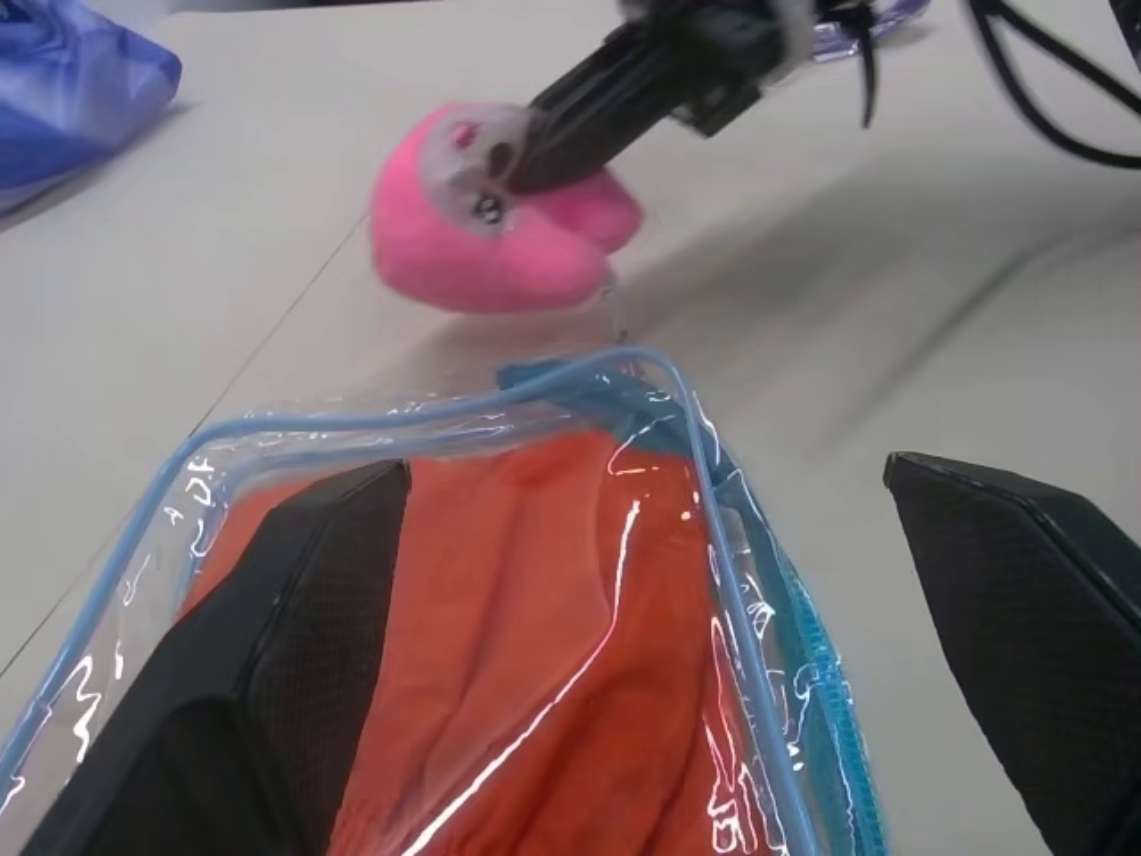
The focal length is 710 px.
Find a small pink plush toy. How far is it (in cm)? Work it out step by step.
Location: (460, 245)
Edge pixels: (396, 151), (589, 299)
Apparent size = sqrt((589 - 396)**2 + (299 - 151)**2) = 243 px
True size ~ 8.4 cm
Depth = focal length * true size / apparent size = 710 * 8.4 / 243 = 24.5 cm
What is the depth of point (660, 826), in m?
0.156
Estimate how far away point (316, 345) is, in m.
0.330
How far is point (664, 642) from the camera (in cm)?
18.3
